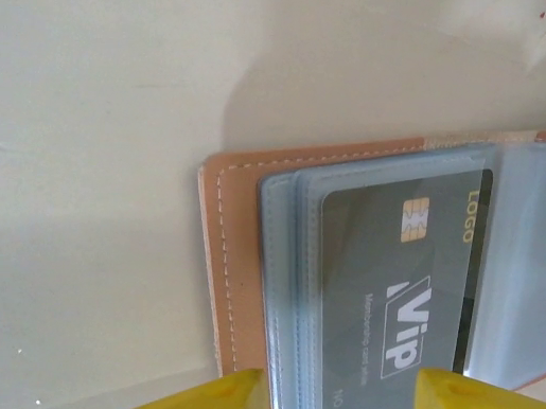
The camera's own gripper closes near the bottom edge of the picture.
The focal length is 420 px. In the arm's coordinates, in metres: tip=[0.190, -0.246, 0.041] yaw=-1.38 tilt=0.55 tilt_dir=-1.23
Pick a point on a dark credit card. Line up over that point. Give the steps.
Dark credit card: pixel (403, 300)
Going straight down, the gripper lands at: (308, 352)
Error right in the image ~ 0.029 m
Error up in the image ~ 0.007 m
Image right, in the arm's axes = (cos(yaw), sin(yaw)) = (cos(-1.38), sin(-1.38)) = (0.190, -0.982)
Image up, in the arm's axes = (-sin(yaw), cos(yaw)) = (0.982, 0.190)
Move = error right * image right + error up * image up = 0.029 * (0.190, -0.982) + 0.007 * (0.982, 0.190) = (0.012, -0.027) m
Goal = tip + move = (0.190, -0.246) + (0.012, -0.027) = (0.202, -0.273) m
Distance to move = sqrt(0.012**2 + (-0.027)**2) = 0.030 m
Lined up before moving (within 0.02 m)? 0.030 >= 0.02, so no
